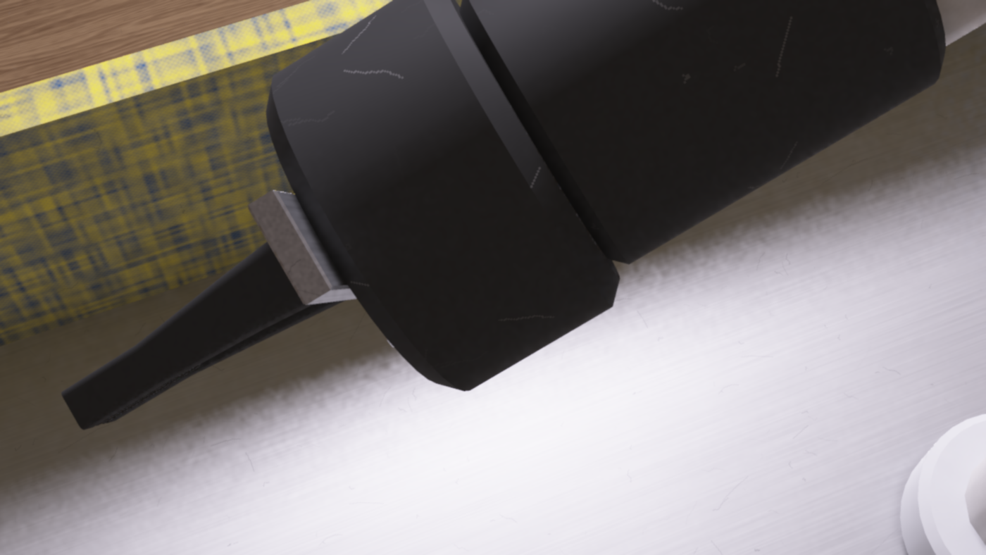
What's the camera's distance to point [942, 498]? approx. 23.3 inches
Between point [930, 550] and point [91, 79], what's the distance? approx. 15.7 inches
Farther one, point [696, 361] or point [91, 79]? point [696, 361]
How far into the scene is point [627, 184], counting from the camera? approx. 9.9 inches
